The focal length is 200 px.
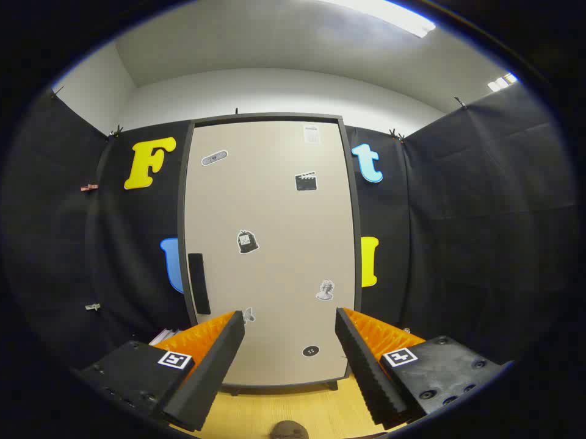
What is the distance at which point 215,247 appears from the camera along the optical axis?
368mm

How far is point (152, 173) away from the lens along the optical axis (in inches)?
30.38

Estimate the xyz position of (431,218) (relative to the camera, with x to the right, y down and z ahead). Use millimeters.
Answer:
(726, -14, 872)

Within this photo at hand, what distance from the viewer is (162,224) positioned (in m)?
0.758

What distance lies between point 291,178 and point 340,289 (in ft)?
0.926

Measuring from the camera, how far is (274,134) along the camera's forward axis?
41.2cm

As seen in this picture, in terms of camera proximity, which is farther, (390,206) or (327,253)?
(390,206)

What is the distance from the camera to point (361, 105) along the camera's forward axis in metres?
1.152

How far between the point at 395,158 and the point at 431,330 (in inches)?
45.56

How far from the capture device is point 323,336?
1.206ft

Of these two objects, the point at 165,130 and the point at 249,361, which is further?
the point at 165,130

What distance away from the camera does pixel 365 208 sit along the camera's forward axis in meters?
1.002

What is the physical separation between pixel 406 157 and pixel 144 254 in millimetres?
1529

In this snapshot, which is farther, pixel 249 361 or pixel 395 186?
pixel 395 186

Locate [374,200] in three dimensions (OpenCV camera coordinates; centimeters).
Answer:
(43.9, -11.8, 101.4)

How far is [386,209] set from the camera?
1020 millimetres

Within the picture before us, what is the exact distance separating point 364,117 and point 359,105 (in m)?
0.140
